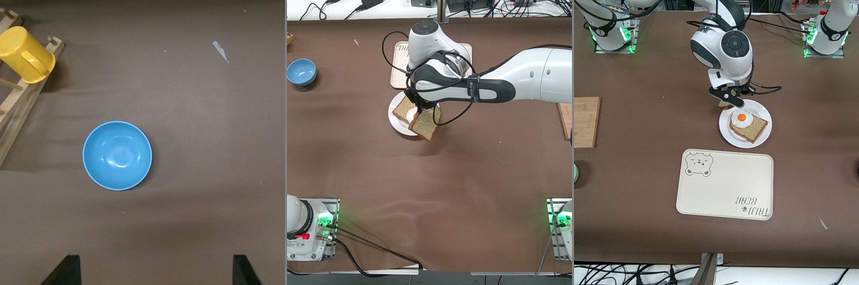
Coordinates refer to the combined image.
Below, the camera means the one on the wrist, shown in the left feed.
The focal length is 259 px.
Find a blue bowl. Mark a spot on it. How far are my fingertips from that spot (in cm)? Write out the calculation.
Where the fingertips would meet: at (157, 260), depth ≈ 16.4 cm
Blue bowl: at (118, 154), depth ≈ 53.5 cm
Forward = object depth − fingertip depth = 53.5 − 16.4 = 37.1 cm
Right of the fingertips ≈ -10.5 cm
Down from the fingertips ≈ -7.9 cm
Total distance = √(forward² + right² + down²) = √(37.1² + (-10.5)² + (-7.9)²) = 39.4 cm
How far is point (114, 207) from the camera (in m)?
0.56
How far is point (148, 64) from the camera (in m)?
0.54
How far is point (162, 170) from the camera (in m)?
0.55
